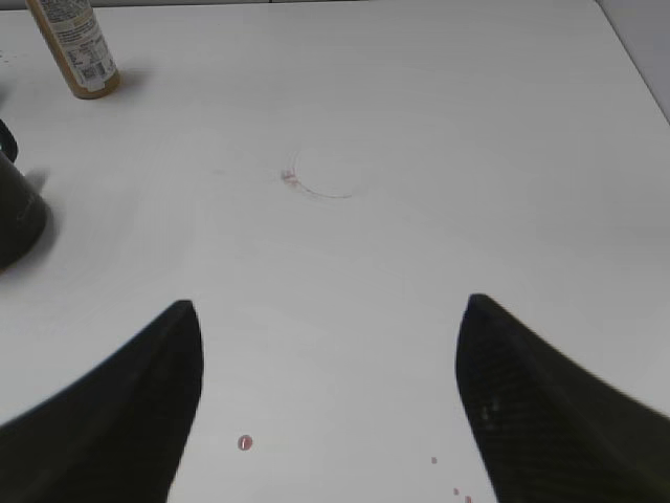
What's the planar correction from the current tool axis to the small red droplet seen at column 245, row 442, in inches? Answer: 2.0 in left, 6.8 in down
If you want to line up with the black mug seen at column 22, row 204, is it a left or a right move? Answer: Left
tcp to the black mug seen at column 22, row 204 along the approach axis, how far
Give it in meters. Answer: About 0.266 m
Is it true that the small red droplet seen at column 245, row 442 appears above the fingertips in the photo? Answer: No
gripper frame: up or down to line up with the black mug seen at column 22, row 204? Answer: Down
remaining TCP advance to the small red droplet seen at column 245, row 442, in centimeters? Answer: About 13.3 cm
